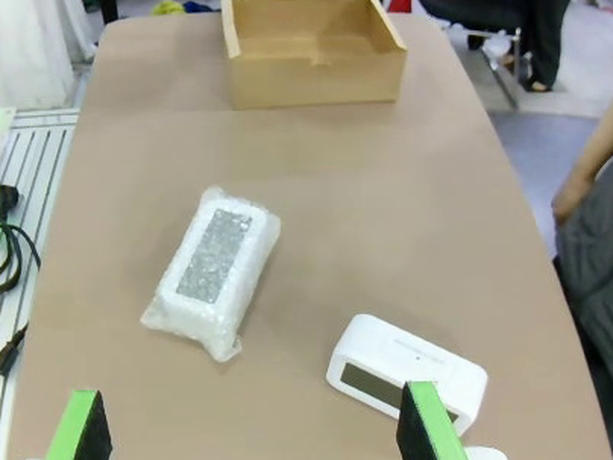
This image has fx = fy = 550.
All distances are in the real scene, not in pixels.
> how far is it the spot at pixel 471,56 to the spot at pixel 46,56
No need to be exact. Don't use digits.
one thousand nine hundred thirty-four millimetres
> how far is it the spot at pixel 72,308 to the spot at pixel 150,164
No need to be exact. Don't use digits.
two hundred twenty-two millimetres
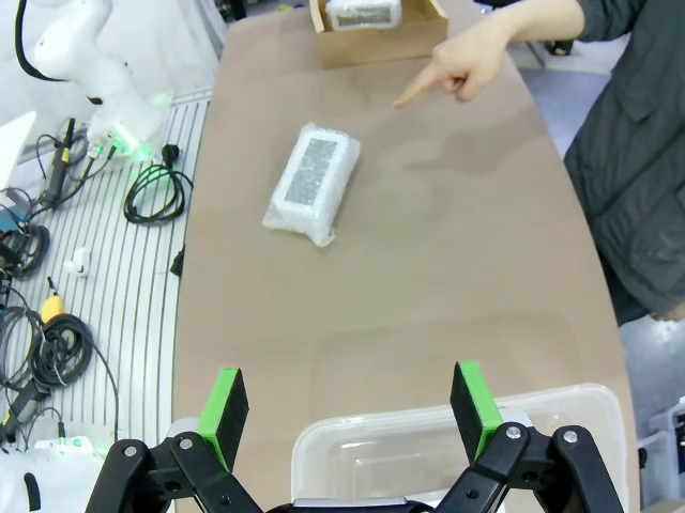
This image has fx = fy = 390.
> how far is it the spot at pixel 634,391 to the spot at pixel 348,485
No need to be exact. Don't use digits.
one thousand three hundred ninety millimetres
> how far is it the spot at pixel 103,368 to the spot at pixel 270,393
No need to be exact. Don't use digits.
four hundred three millimetres
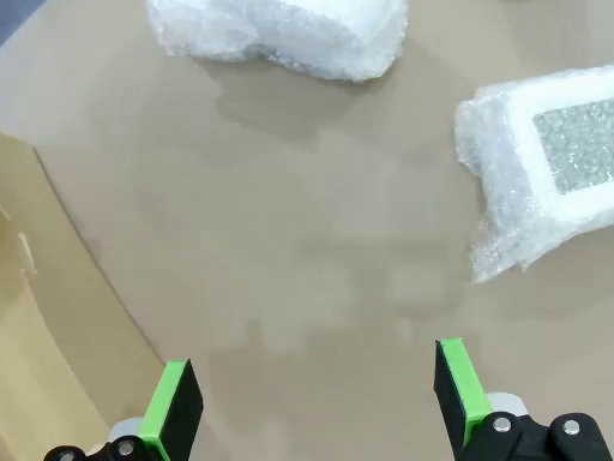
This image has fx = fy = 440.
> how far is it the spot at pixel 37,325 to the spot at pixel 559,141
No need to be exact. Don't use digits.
three hundred fifty-two millimetres
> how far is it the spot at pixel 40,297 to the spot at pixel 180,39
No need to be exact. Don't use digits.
one hundred fifty-seven millimetres
